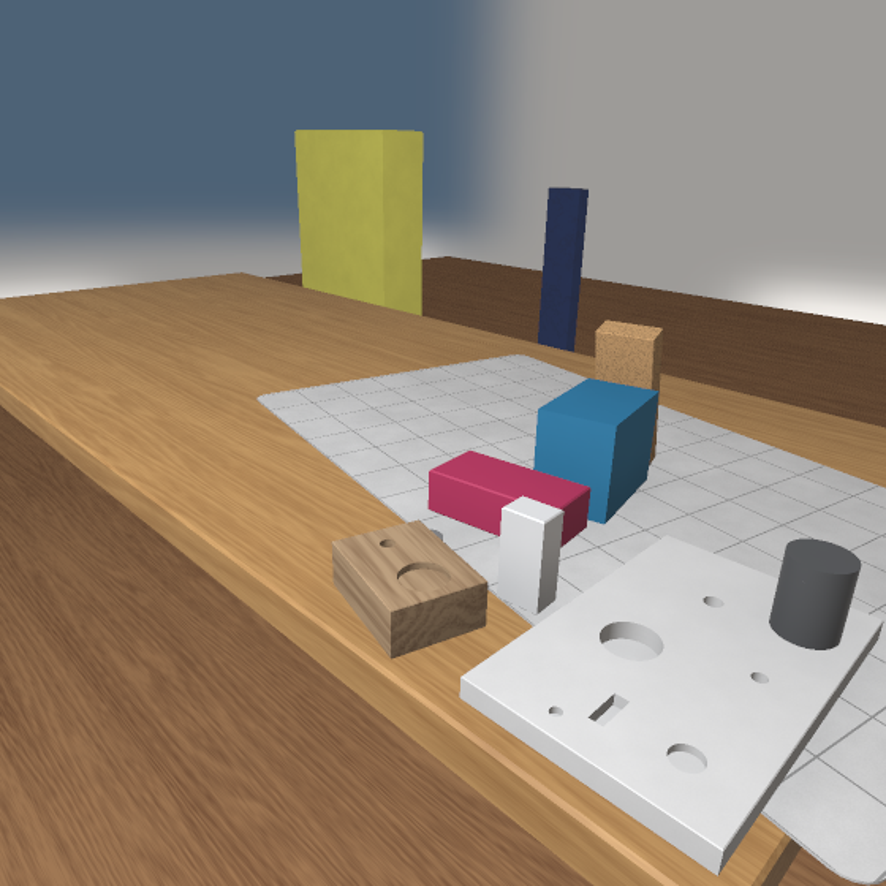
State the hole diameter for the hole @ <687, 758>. 15mm
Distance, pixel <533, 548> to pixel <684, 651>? 85mm
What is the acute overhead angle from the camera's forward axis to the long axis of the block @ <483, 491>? 53 degrees
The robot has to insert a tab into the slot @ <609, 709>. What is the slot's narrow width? 7mm
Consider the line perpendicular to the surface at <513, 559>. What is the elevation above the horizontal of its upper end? 0 degrees
